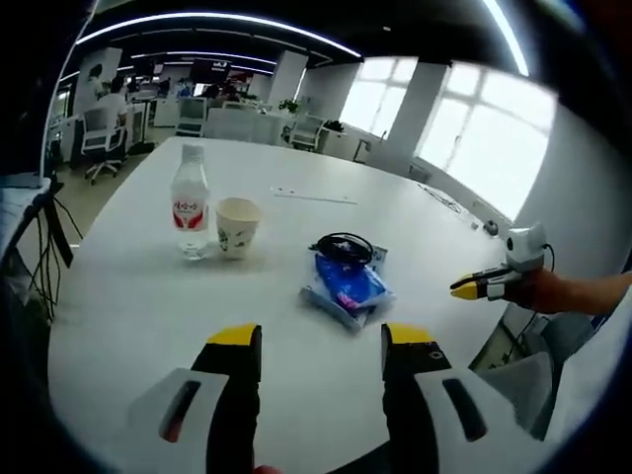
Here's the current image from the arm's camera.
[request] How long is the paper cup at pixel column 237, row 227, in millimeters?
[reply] Looks like 95 millimeters.
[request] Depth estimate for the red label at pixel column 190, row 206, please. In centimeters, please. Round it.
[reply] Depth: 23 centimeters.
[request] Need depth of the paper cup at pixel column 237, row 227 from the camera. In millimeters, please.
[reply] 276 millimeters.
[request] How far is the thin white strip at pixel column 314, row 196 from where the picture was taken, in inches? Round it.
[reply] Estimated at 24 inches.
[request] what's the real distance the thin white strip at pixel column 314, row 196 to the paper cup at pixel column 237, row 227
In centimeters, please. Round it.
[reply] 37 centimeters or so.
